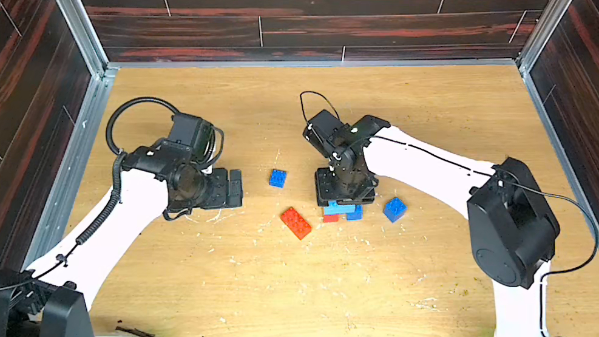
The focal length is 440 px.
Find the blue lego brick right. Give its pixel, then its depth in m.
(394, 210), 0.917 m
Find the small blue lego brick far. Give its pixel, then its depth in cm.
(277, 178), 98.0 cm
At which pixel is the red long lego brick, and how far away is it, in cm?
(294, 220), 92.2 cm
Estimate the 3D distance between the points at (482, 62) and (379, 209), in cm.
57.4
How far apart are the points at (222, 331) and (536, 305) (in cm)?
52.1
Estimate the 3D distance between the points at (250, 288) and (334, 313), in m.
0.17
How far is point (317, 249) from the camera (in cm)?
90.3
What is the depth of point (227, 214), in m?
0.95
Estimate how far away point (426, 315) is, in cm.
82.6
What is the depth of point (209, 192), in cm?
74.3
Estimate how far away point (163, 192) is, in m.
0.57
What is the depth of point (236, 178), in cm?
78.6
